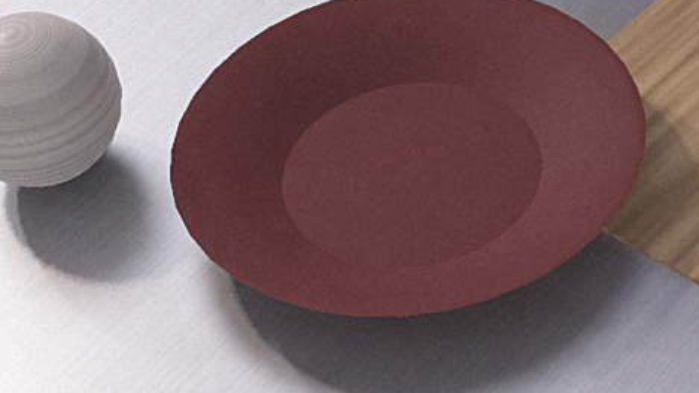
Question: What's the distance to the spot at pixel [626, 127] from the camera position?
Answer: 51.8 cm

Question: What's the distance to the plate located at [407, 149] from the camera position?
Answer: 54.5 cm

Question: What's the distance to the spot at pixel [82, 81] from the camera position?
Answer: 53.2 cm

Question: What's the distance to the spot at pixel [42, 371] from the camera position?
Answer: 50.9 cm

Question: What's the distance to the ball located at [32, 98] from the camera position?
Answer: 52.5 cm

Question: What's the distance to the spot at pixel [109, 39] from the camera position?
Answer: 61.5 cm

